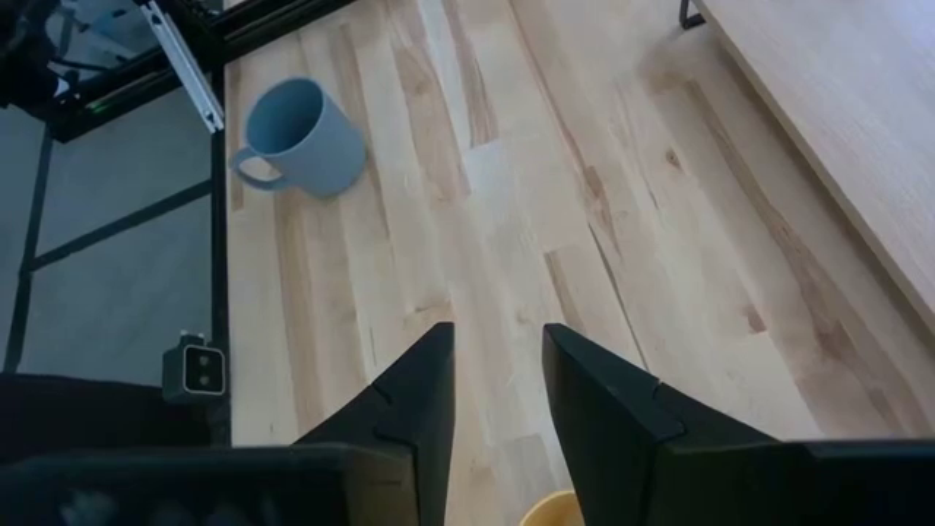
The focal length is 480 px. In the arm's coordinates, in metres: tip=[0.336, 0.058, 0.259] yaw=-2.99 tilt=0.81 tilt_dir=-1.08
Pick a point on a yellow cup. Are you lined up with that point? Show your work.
Yellow cup: at (563, 506)
Spot straight below the gripper: (604, 424)
Offset right in the image: about -0.025 m
Offset up in the image: about -0.051 m
Image right, in the arm's axes = (cos(yaw), sin(yaw)) = (cos(-2.99), sin(-2.99)) = (-0.989, -0.151)
Image up, in the arm's axes = (-sin(yaw), cos(yaw)) = (0.151, -0.989)
Move = offset right * image right + offset up * image up = -0.025 * (-0.989, -0.151) + (-0.051) * (0.151, -0.989) = (0.017, 0.054) m
Goal = tip + move = (0.336, 0.058) + (0.017, 0.054) = (0.353, 0.112) m
Distance to move = sqrt(0.017^2 + 0.054^2) = 0.057 m
Lined up (within 0.02 m)? 0.057 >= 0.02, so no
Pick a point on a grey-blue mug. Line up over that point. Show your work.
Grey-blue mug: at (313, 170)
Spot straight below the gripper: (604, 424)
Offset right in the image: about -0.234 m
Offset up in the image: about 0.224 m
Image right, in the arm's axes = (cos(yaw), sin(yaw)) = (cos(-2.99), sin(-2.99)) = (-0.989, -0.151)
Image up, in the arm's axes = (-sin(yaw), cos(yaw)) = (0.151, -0.989)
Move = offset right * image right + offset up * image up = -0.234 * (-0.989, -0.151) + 0.224 * (0.151, -0.989) = (0.265, -0.186) m
Goal = tip + move = (0.336, 0.058) + (0.265, -0.186) = (0.601, -0.128) m
Distance to move = sqrt(0.265^2 + (-0.186)^2) = 0.324 m
Already lined up (within 0.02 m)? 0.324 >= 0.02, so no
